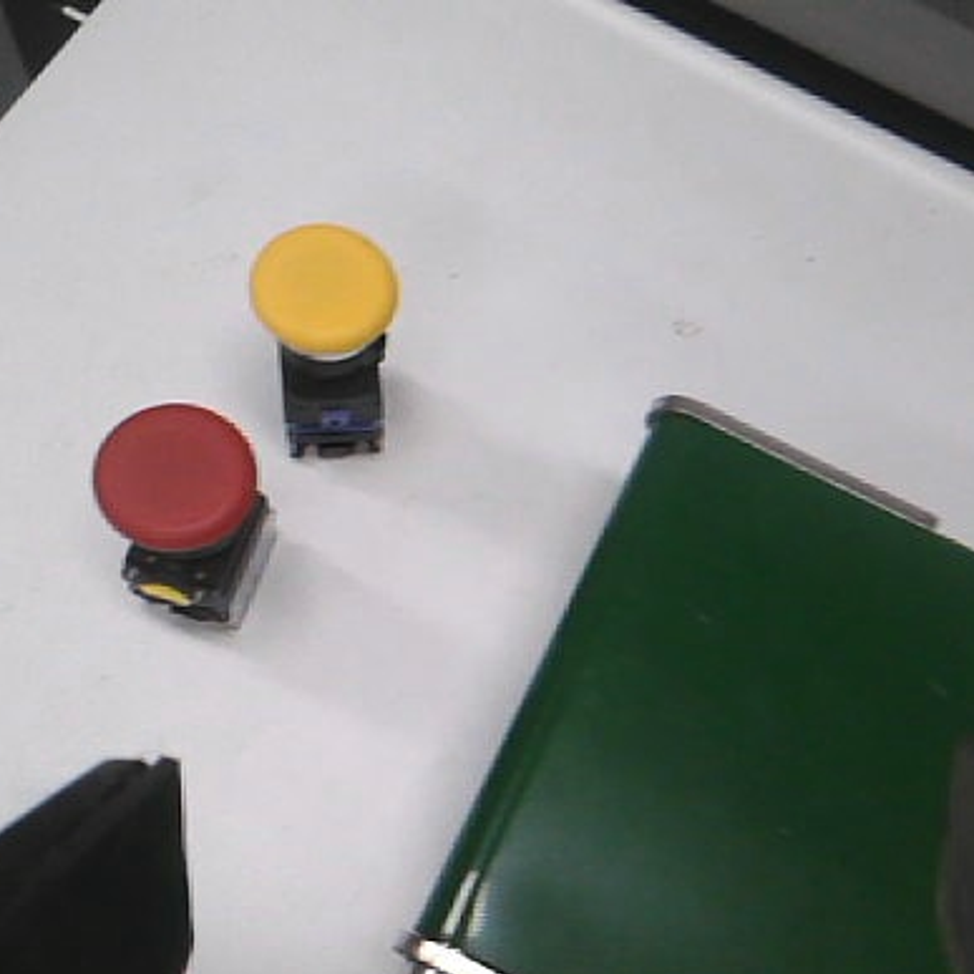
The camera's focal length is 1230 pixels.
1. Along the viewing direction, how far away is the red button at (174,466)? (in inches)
11.7in
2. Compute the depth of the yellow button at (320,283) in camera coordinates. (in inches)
12.7in
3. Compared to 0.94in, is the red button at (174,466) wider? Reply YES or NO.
YES
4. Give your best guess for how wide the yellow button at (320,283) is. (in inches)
1.4in
